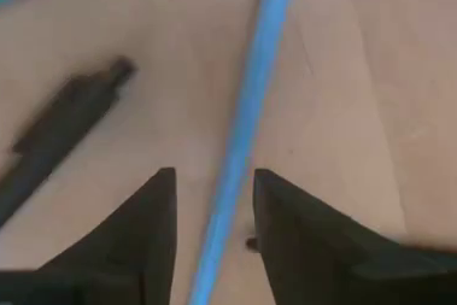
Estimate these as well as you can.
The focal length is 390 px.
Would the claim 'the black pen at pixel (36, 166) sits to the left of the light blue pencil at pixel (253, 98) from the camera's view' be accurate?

Yes.

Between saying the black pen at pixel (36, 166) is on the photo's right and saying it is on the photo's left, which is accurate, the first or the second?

The second.

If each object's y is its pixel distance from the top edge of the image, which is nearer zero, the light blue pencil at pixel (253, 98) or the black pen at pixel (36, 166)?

The light blue pencil.

